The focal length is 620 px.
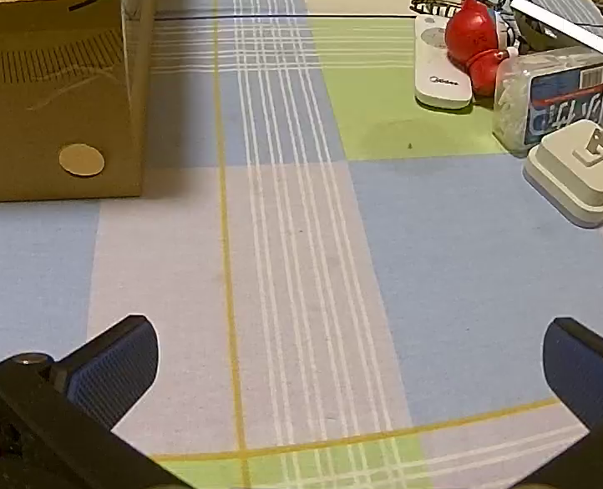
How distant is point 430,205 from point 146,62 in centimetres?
20.2

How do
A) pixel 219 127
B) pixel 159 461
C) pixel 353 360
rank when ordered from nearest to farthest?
1. pixel 159 461
2. pixel 353 360
3. pixel 219 127

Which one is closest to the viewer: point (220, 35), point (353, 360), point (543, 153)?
point (353, 360)

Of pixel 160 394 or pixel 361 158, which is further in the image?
pixel 361 158

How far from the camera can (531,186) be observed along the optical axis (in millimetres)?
378

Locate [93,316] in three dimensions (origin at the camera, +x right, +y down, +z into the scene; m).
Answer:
(-0.103, 0.037, 0.295)

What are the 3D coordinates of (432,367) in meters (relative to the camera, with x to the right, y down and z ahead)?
(0.062, 0.060, 0.293)

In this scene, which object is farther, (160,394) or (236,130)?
(236,130)

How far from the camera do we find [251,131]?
1.287 ft

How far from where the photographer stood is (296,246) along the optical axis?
0.33 metres

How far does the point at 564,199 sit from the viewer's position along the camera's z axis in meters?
0.35

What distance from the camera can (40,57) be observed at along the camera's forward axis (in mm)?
264

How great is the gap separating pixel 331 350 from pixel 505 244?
0.408 feet

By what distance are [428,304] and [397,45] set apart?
245 millimetres

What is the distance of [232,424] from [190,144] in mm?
184

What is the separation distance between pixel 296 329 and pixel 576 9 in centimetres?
45.4

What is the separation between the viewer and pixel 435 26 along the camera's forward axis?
47.0 cm

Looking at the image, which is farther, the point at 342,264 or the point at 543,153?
the point at 543,153

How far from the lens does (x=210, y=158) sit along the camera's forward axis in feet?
1.23

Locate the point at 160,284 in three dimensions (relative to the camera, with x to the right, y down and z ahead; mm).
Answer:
(-71, 21, 312)

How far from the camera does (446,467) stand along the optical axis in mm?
260

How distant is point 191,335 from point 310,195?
0.372ft

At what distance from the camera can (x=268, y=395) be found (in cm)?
27.8
